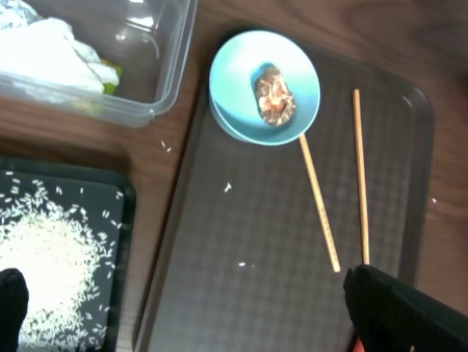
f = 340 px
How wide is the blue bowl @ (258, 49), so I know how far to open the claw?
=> about 12.0 cm
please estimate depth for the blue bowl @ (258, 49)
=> about 37.5 cm
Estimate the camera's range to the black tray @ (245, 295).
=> about 35.8 cm
